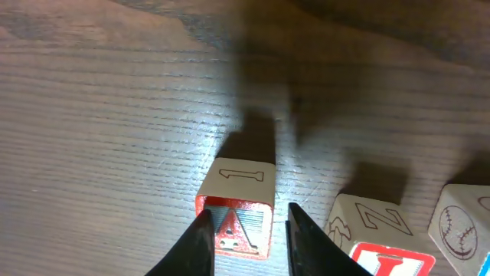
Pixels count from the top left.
Operator: If the block at 237,191's image x-coordinate (increasing rightward) were mistakenly reported using the cube at 460,221's, would the value be too small or too large?
(A) too large
(B) too small
Robot: A
Operator: In a per-half count of items, which half's total, right or left, does the cube at 460,221 not add to?
(A) left
(B) right
Robot: A
